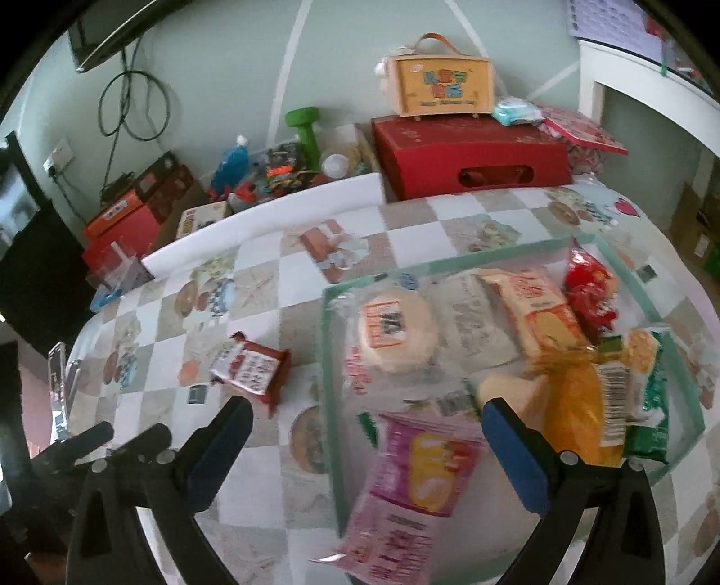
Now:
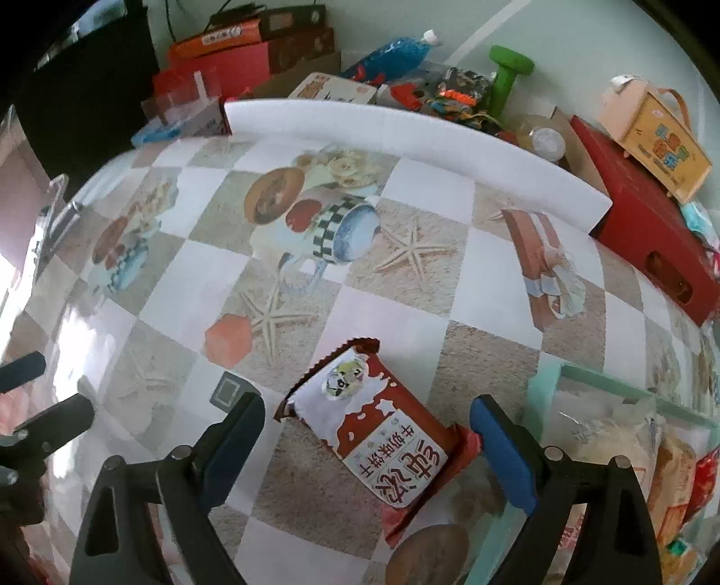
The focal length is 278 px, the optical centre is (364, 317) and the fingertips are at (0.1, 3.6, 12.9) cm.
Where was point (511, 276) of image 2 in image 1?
[308, 267]
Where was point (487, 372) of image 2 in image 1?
[306, 320]
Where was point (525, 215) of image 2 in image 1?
[314, 229]
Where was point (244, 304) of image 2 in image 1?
[190, 354]
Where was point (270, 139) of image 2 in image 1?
[174, 271]
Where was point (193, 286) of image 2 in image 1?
[165, 360]
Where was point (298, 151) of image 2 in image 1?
[190, 271]
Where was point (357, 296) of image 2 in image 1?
[236, 322]
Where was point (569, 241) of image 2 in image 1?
[352, 222]
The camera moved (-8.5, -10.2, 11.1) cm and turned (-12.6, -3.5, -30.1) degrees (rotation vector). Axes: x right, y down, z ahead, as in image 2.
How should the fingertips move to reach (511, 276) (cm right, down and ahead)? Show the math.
Same point in image 1: (308, 267)
Lens distortion: too large to triangulate
Estimated depth ≈ 15.5 cm
Right of the camera ≈ 9.2 cm
Down from the camera ≈ -2.6 cm
From the fingertips = (right, down, depth) - fingertips = (9.2, -2.6, 15.5) - (0.1, 3.6, 12.9) = (9.1, -6.2, 2.6) cm
Between the fingers? no
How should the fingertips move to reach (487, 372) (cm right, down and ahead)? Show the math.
Same point in image 1: (306, 320)
Lens distortion: too large to triangulate
Estimated depth ≈ 13.6 cm
Right of the camera ≈ 6.5 cm
Down from the camera ≈ 3.0 cm
From the fingertips = (right, down, depth) - fingertips = (6.5, 3.0, 13.6) - (0.1, 3.6, 12.9) = (6.4, -0.6, 0.7) cm
Between the fingers? no
